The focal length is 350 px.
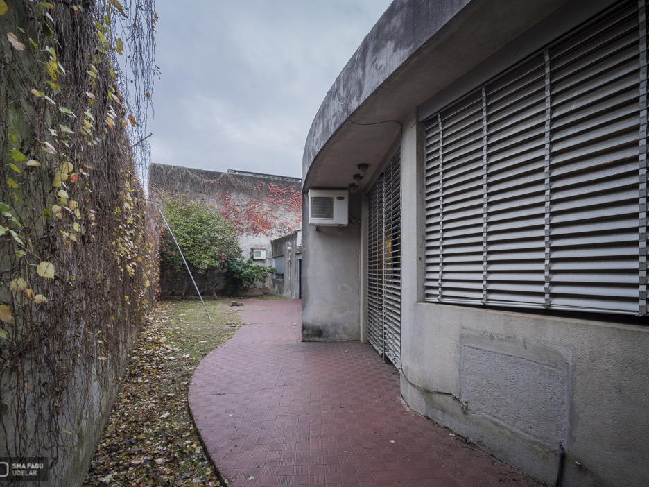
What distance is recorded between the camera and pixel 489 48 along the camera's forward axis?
2564 mm

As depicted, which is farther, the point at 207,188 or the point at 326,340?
the point at 207,188

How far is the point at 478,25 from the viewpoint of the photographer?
229 cm

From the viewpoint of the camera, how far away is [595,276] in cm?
201

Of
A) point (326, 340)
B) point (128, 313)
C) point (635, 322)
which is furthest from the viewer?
point (326, 340)

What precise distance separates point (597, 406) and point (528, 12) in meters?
2.40

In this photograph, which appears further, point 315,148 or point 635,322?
point 315,148

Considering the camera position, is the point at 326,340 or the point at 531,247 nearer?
the point at 531,247

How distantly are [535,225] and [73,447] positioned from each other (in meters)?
3.36

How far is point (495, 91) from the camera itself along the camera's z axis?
2.72 m

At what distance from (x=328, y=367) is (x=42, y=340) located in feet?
12.5

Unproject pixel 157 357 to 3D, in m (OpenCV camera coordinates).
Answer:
(-2.57, 1.76, 5.40)

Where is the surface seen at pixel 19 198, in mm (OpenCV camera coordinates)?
(-1427, -212, 1643)

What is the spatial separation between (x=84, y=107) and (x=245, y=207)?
15.7 meters

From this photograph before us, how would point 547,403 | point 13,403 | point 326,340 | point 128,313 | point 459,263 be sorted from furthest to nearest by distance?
point 326,340 → point 128,313 → point 459,263 → point 547,403 → point 13,403

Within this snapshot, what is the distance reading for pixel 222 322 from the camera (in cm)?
901

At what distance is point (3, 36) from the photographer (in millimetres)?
1522

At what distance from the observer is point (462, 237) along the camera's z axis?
9.82ft

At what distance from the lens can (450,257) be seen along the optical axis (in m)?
3.11

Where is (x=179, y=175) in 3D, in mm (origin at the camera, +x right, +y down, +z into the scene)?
(-6825, -3177, 16435)

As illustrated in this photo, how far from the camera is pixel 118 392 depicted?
3.88 meters

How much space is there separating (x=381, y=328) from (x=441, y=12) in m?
4.23

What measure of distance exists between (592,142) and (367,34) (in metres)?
2.34
